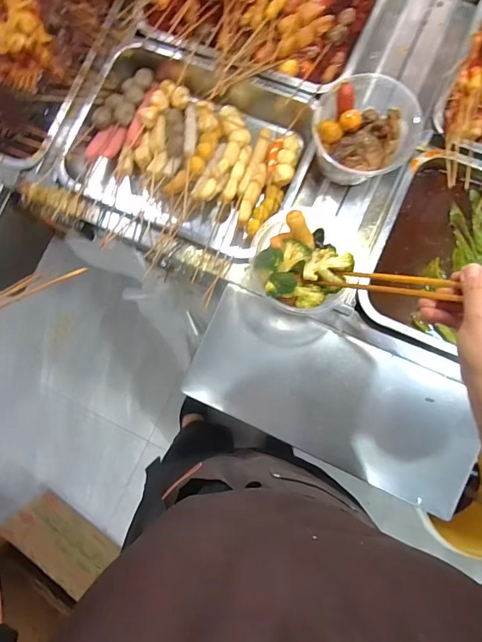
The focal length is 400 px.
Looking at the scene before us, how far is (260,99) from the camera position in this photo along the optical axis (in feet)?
2.47

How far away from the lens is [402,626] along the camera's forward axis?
231 mm

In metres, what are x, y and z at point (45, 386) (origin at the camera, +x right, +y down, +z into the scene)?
(-0.735, 0.248, 1.423)

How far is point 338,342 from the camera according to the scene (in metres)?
0.62

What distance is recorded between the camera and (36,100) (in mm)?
685

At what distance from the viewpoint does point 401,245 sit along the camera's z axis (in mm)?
688

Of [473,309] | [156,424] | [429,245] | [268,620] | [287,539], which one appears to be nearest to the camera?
[268,620]

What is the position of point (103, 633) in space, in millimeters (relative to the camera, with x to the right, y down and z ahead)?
(-78, 179, 215)

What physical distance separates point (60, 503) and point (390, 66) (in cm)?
155.5

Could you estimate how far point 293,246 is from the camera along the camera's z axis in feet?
1.87

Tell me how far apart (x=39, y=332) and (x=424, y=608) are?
1499mm

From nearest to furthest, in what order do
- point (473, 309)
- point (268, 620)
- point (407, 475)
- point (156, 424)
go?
point (268, 620), point (473, 309), point (407, 475), point (156, 424)

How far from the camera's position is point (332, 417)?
61.5cm

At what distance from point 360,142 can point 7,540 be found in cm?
127.5

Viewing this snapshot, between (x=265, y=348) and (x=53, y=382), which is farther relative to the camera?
(x=53, y=382)

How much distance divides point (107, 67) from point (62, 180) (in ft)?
0.71

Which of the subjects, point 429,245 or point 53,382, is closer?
point 429,245

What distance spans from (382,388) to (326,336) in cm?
11.4

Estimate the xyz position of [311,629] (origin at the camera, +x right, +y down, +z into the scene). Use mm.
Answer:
(39, 176, 228)

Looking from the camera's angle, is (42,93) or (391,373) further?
(42,93)

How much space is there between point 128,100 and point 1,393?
1.24 meters

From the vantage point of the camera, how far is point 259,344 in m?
0.63

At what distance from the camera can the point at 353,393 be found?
624mm
